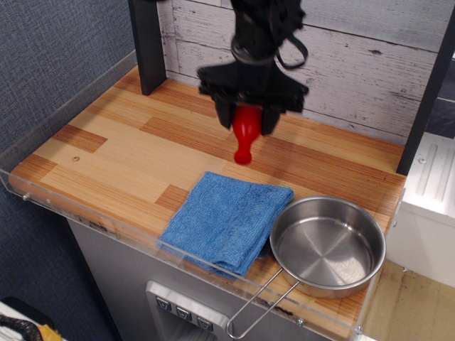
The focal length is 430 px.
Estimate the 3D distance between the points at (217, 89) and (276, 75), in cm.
5.6
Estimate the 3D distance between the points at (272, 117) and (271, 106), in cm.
1.4
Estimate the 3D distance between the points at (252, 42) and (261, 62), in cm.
1.8
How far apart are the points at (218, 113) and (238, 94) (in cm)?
3.0
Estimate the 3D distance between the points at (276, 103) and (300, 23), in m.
0.08
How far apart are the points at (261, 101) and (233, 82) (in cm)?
3.5
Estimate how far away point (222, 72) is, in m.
0.40
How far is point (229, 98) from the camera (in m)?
0.41
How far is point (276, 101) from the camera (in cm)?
39.8
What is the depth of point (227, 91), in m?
0.41
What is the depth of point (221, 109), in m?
0.42
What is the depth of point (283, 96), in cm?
39.6
